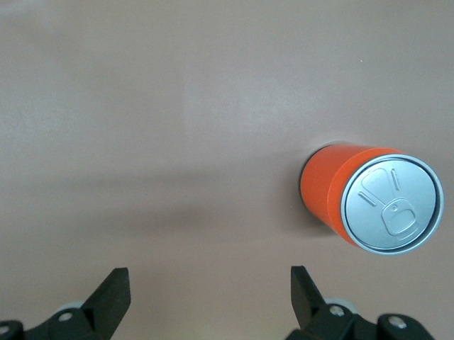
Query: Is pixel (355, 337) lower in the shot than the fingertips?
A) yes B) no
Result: A
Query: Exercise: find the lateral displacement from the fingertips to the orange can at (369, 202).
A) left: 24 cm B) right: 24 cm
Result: B
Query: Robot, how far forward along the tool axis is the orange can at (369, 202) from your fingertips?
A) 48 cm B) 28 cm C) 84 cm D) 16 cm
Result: B
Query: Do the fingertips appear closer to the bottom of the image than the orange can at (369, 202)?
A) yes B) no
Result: A
